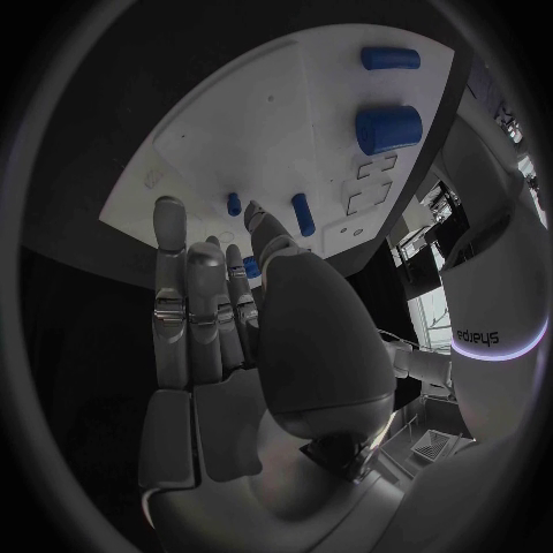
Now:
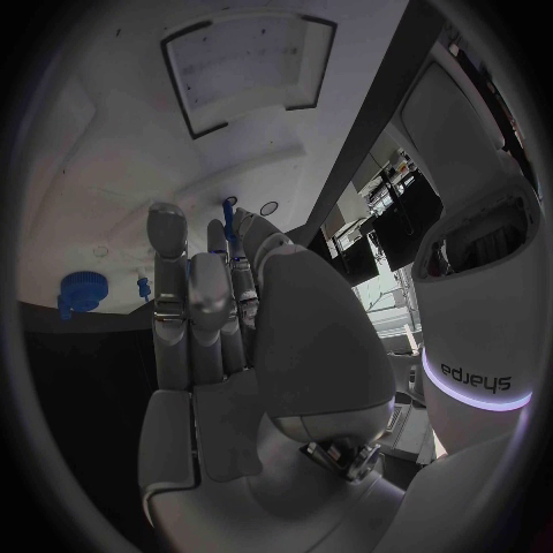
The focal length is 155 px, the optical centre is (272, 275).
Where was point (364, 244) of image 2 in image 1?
[428, 253]
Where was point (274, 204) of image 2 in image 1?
[361, 230]
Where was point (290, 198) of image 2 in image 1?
[369, 226]
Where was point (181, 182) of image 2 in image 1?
[329, 222]
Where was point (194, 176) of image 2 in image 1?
[334, 220]
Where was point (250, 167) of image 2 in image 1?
[356, 217]
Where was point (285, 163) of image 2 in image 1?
[369, 214]
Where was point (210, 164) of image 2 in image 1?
[341, 216]
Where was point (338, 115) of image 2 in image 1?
[393, 191]
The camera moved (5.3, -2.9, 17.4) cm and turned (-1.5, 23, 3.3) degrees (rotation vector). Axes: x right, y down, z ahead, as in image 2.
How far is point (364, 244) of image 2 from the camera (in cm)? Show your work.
In image 1: (428, 253)
Lens distortion: too large to triangulate
Depth by eye ≈ 141.1 cm
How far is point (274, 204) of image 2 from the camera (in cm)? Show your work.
In image 1: (361, 230)
Lens distortion: too large to triangulate
Depth by eye ≈ 17.0 cm
